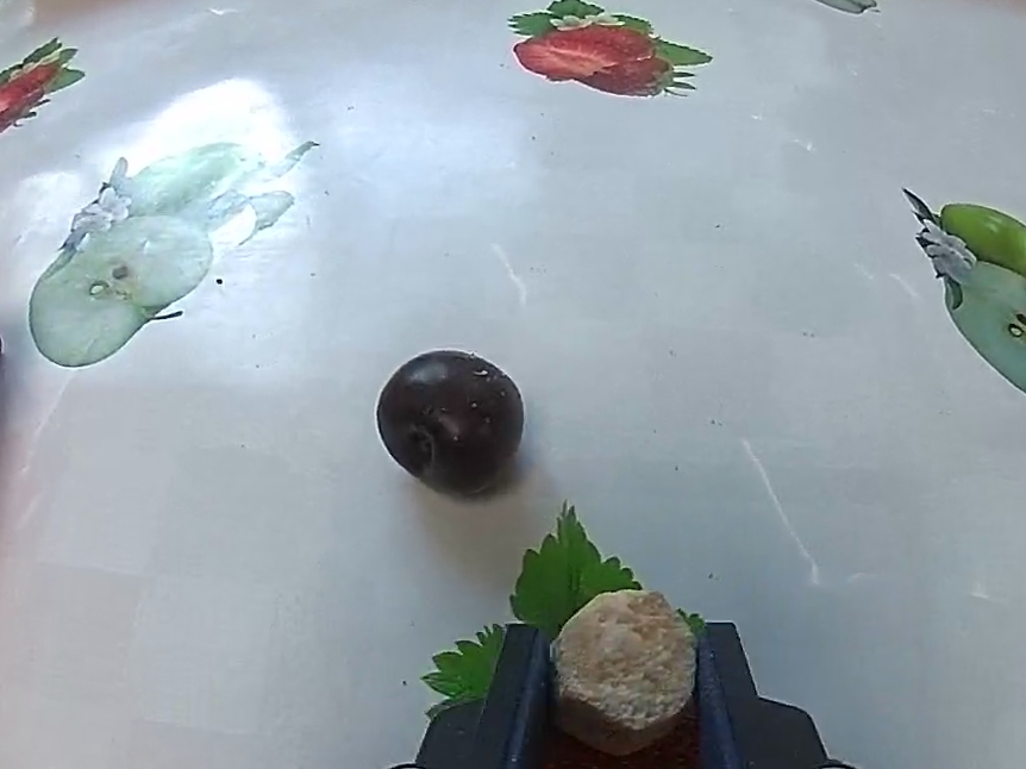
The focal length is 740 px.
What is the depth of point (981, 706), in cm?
13.3
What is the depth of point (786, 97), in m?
0.249
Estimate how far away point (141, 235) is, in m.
0.173
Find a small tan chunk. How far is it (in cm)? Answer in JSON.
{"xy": [623, 671], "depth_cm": 11.2}
